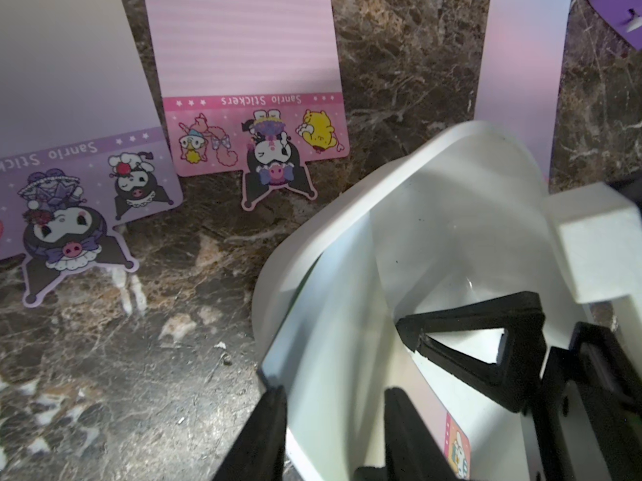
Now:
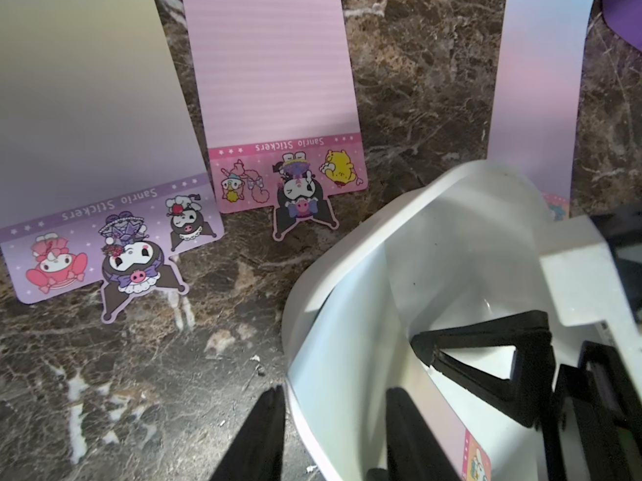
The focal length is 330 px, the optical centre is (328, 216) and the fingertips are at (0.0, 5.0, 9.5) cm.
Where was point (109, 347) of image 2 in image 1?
[35, 336]
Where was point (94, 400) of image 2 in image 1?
[15, 401]
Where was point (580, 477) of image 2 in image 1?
[592, 469]
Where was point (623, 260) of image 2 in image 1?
out of view
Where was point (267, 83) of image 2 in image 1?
[235, 25]
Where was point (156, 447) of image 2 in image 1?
[98, 452]
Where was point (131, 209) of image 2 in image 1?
[62, 166]
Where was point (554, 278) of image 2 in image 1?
[574, 248]
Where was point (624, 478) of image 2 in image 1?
out of view
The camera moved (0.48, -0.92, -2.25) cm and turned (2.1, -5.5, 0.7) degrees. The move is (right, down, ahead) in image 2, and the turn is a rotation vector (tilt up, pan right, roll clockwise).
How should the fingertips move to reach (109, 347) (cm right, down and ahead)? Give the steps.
Same point in image 1: (35, 336)
Lens distortion: small
With the camera's turn undone = (35, 336) rotated by (-2.1, 5.5, -0.7) degrees = (85, 343)
Disparity in x = 85 - 109 = -24 px
Pixels from centre = 85 - 328 = -243 px
Depth = (focal length · move right - pixels from centre · move ahead) / disparity = (330 · 0.48 - (-243) · (-2.25)) / (-24) = (158.4 - 546.75) / (-24) = -388.35 / (-24) = 16.2 cm
Right of the camera ≈ -10.7 cm
Down from the camera ≈ 6.1 cm
From the fingertips = (right, down, depth) - fingertips = (-10.7, 6.1, 16.2) - (0.0, 5.0, 9.5) = (-10.7, 1.1, 6.7) cm
Between the fingers? no
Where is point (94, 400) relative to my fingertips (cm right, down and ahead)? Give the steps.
Same point in image 1: (15, 401)
Lens distortion: small
With the camera's turn undone = (15, 401) rotated by (-2.1, 5.5, -0.7) degrees = (67, 405)
Disparity in x = 67 - 94 = -27 px
Pixels from centre = 67 - 328 = -261 px
Depth = (focal length · move right - pixels from centre · move ahead) / disparity = (330 · 0.48 - (-261) · (-2.25)) / (-27) = (158.4 - 587.25) / (-27) = -428.85 / (-27) = 15.9 cm
Right of the camera ≈ -11.3 cm
Down from the camera ≈ 8.3 cm
From the fingertips = (right, down, depth) - fingertips = (-11.3, 8.3, 15.9) - (0.0, 5.0, 9.5) = (-11.3, 3.3, 6.4) cm
Between the fingers? no
